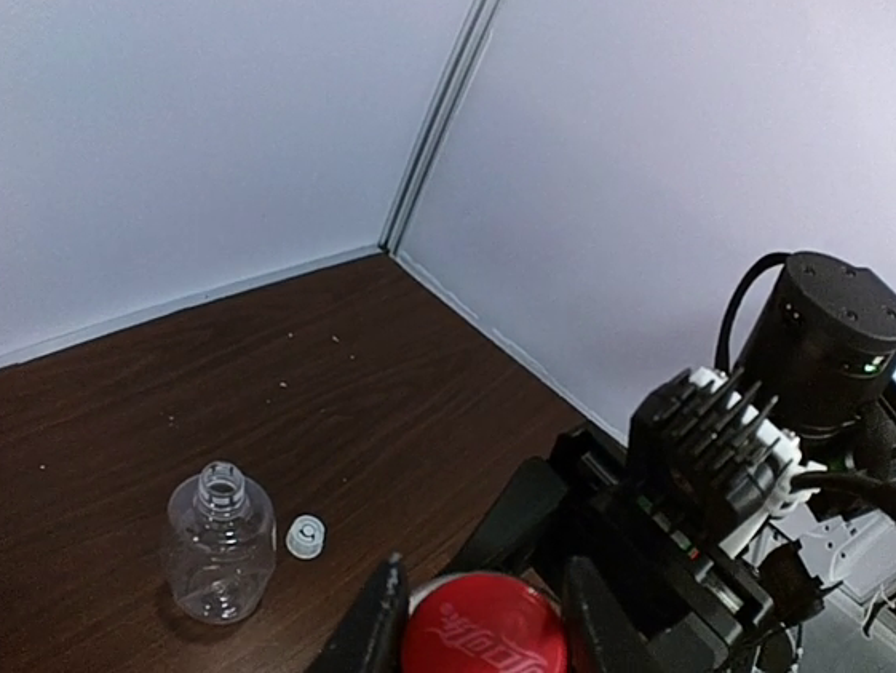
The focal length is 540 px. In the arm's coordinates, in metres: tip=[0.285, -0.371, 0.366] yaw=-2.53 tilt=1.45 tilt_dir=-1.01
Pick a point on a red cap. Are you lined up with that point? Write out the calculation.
Red cap: at (484, 624)
Where the gripper would land, going straight down: (484, 584)
Error right in the picture ~ -0.003 m
Error up in the picture ~ -0.014 m
Picture right, in the arm's axes = (cos(yaw), sin(yaw)) = (cos(-2.53), sin(-2.53)) = (-0.819, -0.574)
Picture up, in the arm's axes = (-sin(yaw), cos(yaw)) = (0.574, -0.819)
Move = error right * picture right + error up * picture up = -0.003 * (-0.819, -0.574) + (-0.014) * (0.574, -0.819) = (-0.006, 0.013) m
Goal = tip + move = (0.285, -0.371) + (-0.006, 0.013) = (0.279, -0.358) m
Distance to move = sqrt((-0.006)**2 + 0.013**2) = 0.014 m
Lined up (within 0.02 m)? 0.014 < 0.02, so yes
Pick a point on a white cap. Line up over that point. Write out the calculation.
White cap: at (307, 536)
Where the gripper would land, going straight down: (484, 584)
Error right in the picture ~ -0.031 m
Error up in the picture ~ 0.199 m
Picture right, in the arm's axes = (cos(yaw), sin(yaw)) = (cos(-2.53), sin(-2.53)) = (-0.819, -0.574)
Picture up, in the arm's axes = (-sin(yaw), cos(yaw)) = (0.574, -0.819)
Move = error right * picture right + error up * picture up = -0.031 * (-0.819, -0.574) + 0.199 * (0.574, -0.819) = (0.140, -0.145) m
Goal = tip + move = (0.285, -0.371) + (0.140, -0.145) = (0.425, -0.516) m
Distance to move = sqrt(0.140**2 + (-0.145)**2) = 0.202 m
Lined up already (within 0.02 m)? 0.202 >= 0.02, so no
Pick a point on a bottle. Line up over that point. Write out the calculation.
Bottle: at (218, 552)
Where the gripper would land, going straight down: (484, 584)
Error right in the picture ~ -0.082 m
Error up in the picture ~ 0.102 m
Picture right, in the arm's axes = (cos(yaw), sin(yaw)) = (cos(-2.53), sin(-2.53)) = (-0.819, -0.574)
Picture up, in the arm's axes = (-sin(yaw), cos(yaw)) = (0.574, -0.819)
Move = error right * picture right + error up * picture up = -0.082 * (-0.819, -0.574) + 0.102 * (0.574, -0.819) = (0.126, -0.036) m
Goal = tip + move = (0.285, -0.371) + (0.126, -0.036) = (0.411, -0.407) m
Distance to move = sqrt(0.126**2 + (-0.036)**2) = 0.131 m
Lined up already (within 0.02 m)? 0.131 >= 0.02, so no
